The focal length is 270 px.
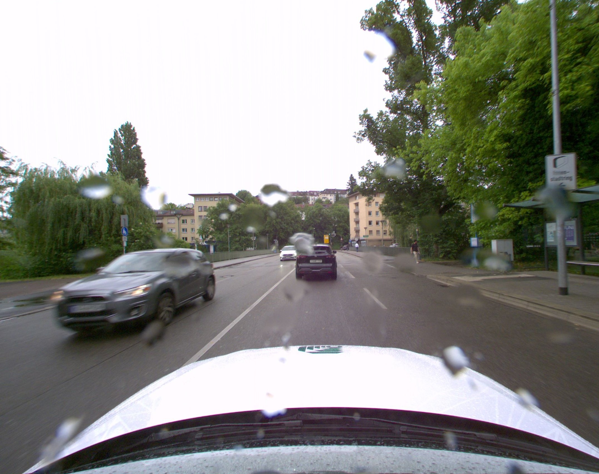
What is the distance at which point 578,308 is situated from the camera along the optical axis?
4.91 meters

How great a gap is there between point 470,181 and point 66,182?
26.9m

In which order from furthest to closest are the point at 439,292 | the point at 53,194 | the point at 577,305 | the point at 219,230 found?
the point at 219,230 → the point at 53,194 → the point at 439,292 → the point at 577,305

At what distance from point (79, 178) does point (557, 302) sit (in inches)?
1137

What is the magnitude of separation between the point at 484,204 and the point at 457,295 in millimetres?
7695

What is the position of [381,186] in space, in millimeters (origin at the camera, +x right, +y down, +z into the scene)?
(7205, -4346, 23108)

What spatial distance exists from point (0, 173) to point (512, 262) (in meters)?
31.2

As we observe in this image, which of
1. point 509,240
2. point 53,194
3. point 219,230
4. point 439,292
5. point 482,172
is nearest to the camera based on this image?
point 439,292

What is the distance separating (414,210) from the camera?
21.5 metres

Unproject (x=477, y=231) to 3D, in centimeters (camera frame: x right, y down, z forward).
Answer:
(914, -29, 1321)

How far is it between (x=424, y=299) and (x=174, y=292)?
6.23m

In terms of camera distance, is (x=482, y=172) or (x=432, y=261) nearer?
(x=482, y=172)

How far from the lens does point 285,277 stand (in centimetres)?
1281

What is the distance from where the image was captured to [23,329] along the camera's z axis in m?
6.31

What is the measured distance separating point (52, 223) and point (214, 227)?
55.6m

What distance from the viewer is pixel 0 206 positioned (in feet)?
75.2

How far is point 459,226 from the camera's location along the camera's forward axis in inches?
839

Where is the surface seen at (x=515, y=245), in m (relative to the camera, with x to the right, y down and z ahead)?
(10.22, 0.41, 12.02)

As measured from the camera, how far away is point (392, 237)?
68.3m

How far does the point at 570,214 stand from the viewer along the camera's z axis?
1094 cm

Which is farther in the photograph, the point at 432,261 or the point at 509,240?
the point at 432,261

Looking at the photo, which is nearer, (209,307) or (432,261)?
(209,307)

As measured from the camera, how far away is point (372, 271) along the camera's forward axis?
48.1 feet
